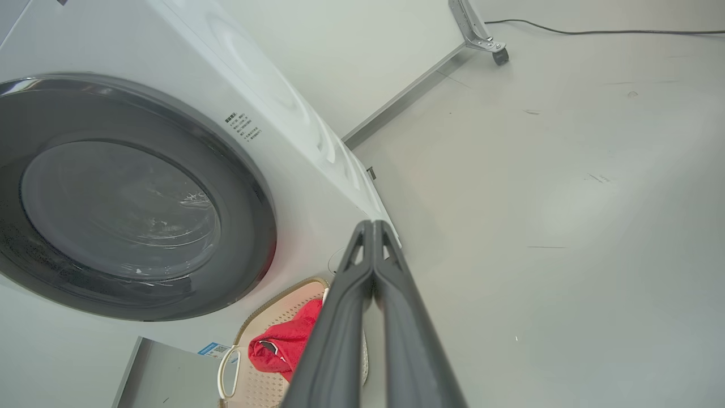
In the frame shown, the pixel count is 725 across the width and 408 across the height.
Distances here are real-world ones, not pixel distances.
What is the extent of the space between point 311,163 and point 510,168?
0.45 m

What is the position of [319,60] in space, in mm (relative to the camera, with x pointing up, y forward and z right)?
(461, 901, -134)

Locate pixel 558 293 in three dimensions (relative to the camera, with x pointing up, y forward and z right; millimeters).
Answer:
(-139, 415, 302)

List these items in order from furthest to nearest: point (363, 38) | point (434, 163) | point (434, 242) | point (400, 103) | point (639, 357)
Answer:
1. point (400, 103)
2. point (363, 38)
3. point (434, 163)
4. point (434, 242)
5. point (639, 357)

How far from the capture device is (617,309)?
0.36 metres

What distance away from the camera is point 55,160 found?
0.38 meters

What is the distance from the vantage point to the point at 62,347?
35.39 inches

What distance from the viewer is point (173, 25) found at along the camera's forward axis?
1.042 ft

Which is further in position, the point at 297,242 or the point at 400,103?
the point at 400,103

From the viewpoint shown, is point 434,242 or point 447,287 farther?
point 434,242

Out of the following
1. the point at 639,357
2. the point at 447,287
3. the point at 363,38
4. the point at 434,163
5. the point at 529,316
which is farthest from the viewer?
the point at 363,38

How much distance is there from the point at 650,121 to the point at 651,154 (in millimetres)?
84

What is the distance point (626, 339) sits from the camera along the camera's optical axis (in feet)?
1.10

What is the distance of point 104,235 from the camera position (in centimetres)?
50.4

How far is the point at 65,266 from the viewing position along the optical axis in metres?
0.47

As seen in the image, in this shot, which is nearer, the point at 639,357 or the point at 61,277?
the point at 639,357

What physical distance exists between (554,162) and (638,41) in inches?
15.30

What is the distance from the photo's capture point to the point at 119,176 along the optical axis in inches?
17.21

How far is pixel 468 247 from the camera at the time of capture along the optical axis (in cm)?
56.1

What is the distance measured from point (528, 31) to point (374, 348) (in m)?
1.07

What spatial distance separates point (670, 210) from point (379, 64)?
0.84 meters

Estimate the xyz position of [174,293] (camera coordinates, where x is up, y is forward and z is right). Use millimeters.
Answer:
(-171, 518, -352)

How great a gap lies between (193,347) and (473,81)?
1.12m
